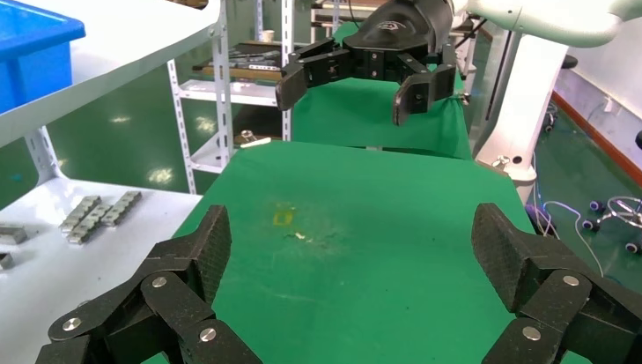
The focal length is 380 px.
Tell me the distance from the viewpoint to the point at (393, 61). (Unit: centimetres)
33.8
Check whether the distance from the camera to the point at (557, 26) exceeds 100 centimetres.
No
Nearer to camera: the point at (26, 168), or the point at (113, 248)?
point at (113, 248)
What is the distance between the camera and the point at (393, 333)? (Unit: centimetres)
45.9
Who's farther from the camera here, the point at (593, 316) or the point at (584, 115)?
point at (584, 115)
Can you estimate how far the point at (593, 316) is from the point at (113, 248)? (Unit: centimetres)
76.3
How much distance lies between the point at (26, 168) and the point at (393, 333), point to point? (Unit: centimetres)
237.0
